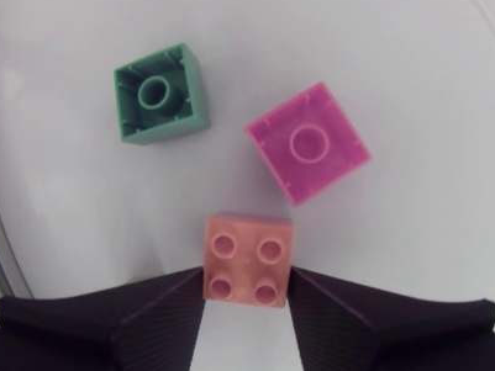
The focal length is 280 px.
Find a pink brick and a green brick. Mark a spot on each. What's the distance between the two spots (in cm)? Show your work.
Pink brick: at (304, 134), depth ≈ 9.3 cm
Green brick: at (145, 95), depth ≈ 9.7 cm
Difference across the image ≈ 6.1 cm
Depth difference = 9.7 − 9.3 = 0.4 cm
Distance = √(difference across the image² + depth difference²) = √(6.1² + 0.4²) = 6.1 cm
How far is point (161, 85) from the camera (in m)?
0.100
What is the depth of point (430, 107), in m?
0.102
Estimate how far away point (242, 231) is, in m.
0.119
